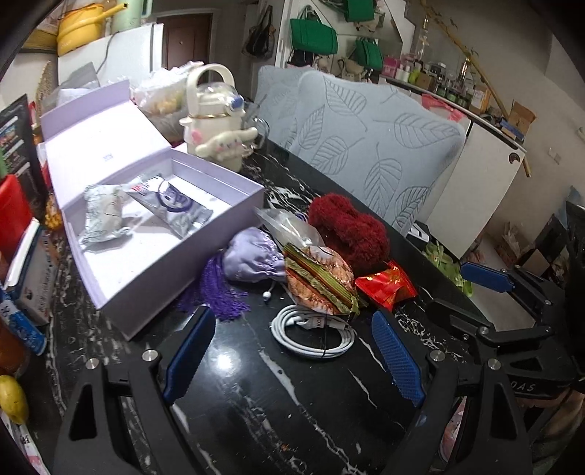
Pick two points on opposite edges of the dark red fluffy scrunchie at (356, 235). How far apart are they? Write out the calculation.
Real size ~ 10.8 cm
Opposite edges: (320, 197), (384, 267)
Size in pixels = sqrt((384 - 320)**2 + (267 - 197)**2) = 95 px
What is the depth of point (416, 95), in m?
1.085
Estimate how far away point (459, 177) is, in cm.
111.6
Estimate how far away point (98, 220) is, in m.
0.210
